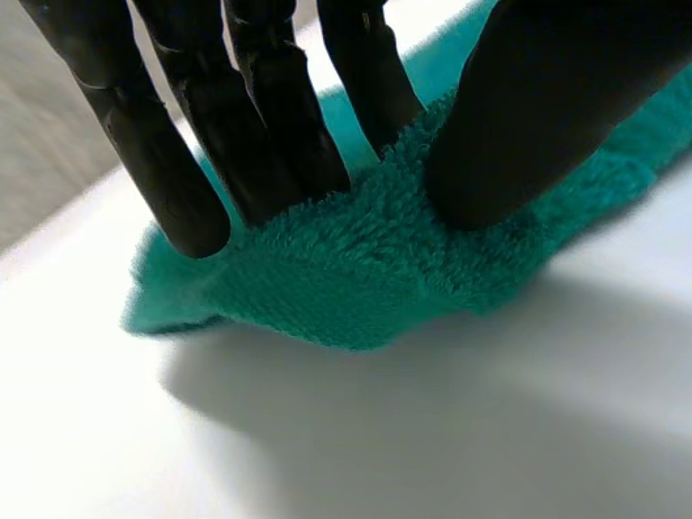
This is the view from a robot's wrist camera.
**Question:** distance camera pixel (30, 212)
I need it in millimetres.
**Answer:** 543

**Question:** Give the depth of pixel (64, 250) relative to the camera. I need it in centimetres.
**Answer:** 38.2

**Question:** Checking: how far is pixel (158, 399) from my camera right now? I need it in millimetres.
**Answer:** 164

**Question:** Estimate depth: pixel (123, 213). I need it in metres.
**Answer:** 0.376

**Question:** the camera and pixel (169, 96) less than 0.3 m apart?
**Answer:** No.

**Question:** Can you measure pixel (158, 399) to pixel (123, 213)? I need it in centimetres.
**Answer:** 25.0

